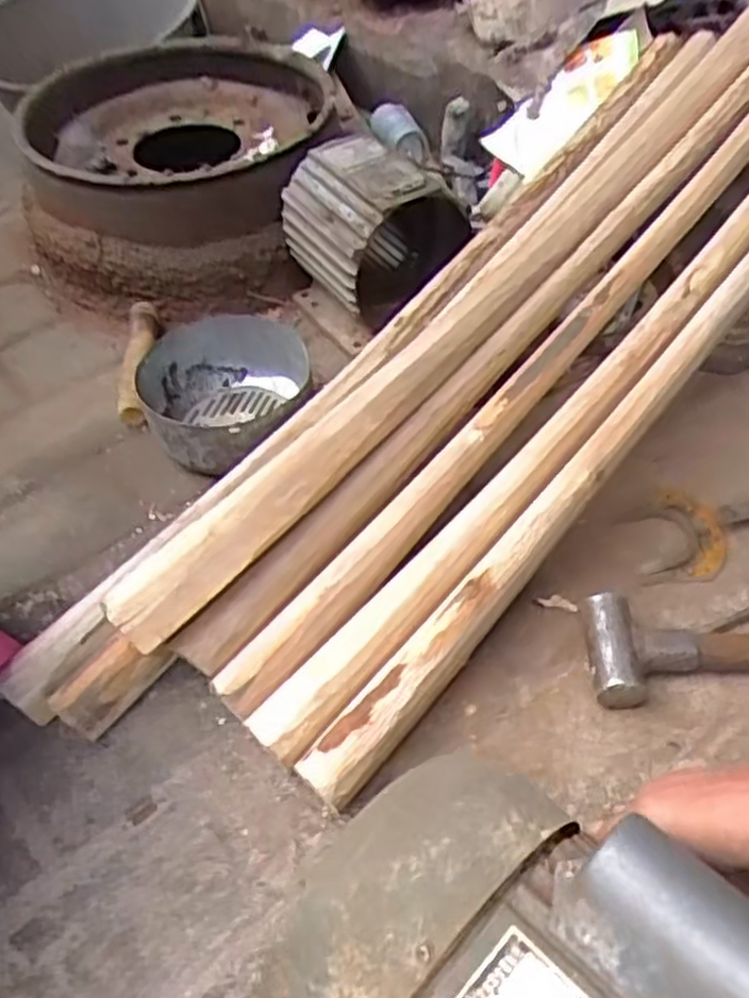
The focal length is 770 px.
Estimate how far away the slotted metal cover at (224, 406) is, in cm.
80.5
